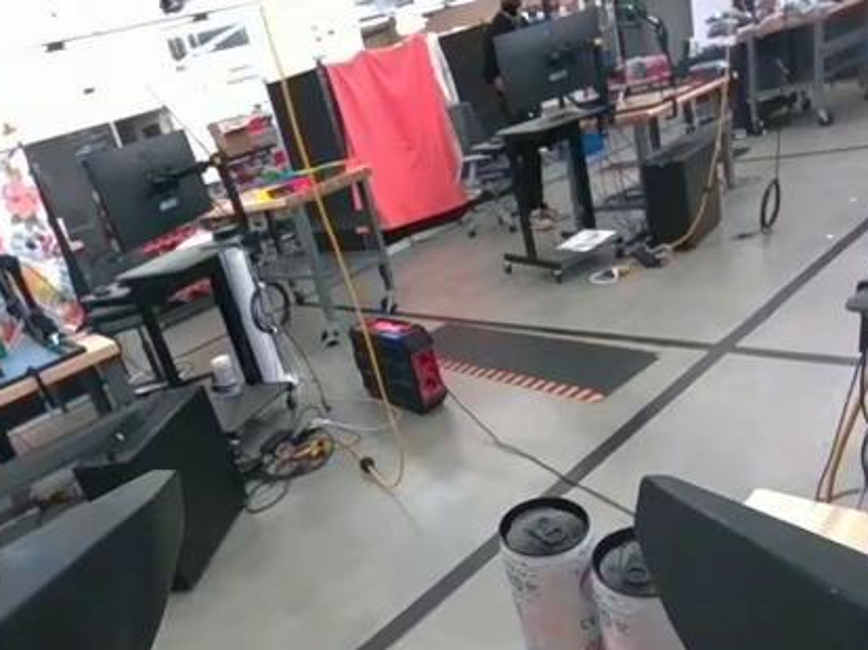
- Say whether the white can seen at x=546, y=525 is left of the gripper.
Options: No | Yes
- No
- How far do you have to raise or lower the gripper, in its own frame, to point straight at the white can seen at x=546, y=525?
Options: up: 16.5 cm | down: 16.5 cm
- down: 16.5 cm
